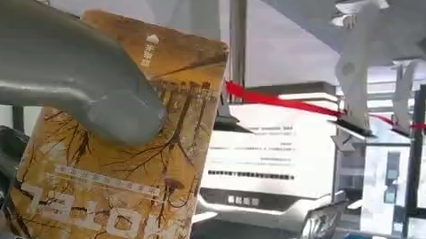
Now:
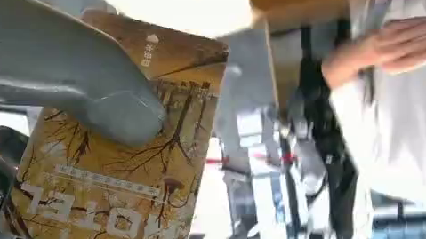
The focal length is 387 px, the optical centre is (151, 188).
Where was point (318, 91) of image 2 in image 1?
out of view
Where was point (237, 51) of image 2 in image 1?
out of view
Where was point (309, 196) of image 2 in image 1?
out of view
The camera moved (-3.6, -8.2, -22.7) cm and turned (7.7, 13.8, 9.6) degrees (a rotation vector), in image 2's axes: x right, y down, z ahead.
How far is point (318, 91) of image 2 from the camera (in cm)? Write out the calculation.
Match in image 1: out of view, so can't triangulate
Depth by eye: about 187.3 cm
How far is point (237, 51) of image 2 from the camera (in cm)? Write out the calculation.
Match in image 1: out of view, so can't triangulate
Depth by eye: about 319.0 cm
